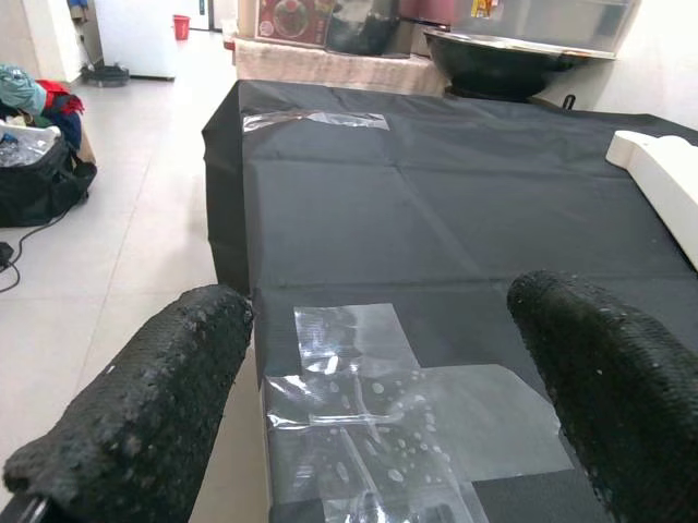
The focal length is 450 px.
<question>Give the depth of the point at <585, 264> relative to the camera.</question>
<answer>32.3 cm</answer>
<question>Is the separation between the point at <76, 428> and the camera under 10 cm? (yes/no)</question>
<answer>yes</answer>
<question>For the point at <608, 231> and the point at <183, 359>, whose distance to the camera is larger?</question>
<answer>the point at <608, 231></answer>
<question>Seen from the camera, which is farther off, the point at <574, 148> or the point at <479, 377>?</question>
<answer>the point at <574, 148></answer>
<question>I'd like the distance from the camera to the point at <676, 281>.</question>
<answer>32.5 cm</answer>
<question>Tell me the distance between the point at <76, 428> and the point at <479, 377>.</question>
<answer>18.3 cm</answer>
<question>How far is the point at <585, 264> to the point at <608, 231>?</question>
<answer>7.8 cm</answer>
